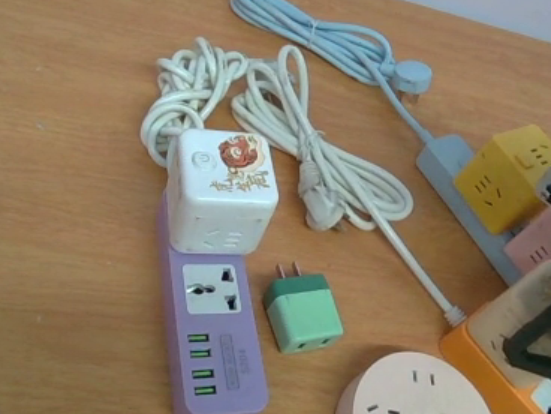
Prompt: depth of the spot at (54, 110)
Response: 44.2 centimetres

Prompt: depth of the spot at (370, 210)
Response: 45.4 centimetres

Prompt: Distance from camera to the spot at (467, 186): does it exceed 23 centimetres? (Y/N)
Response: Y

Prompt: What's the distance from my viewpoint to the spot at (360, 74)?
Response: 57.7 centimetres

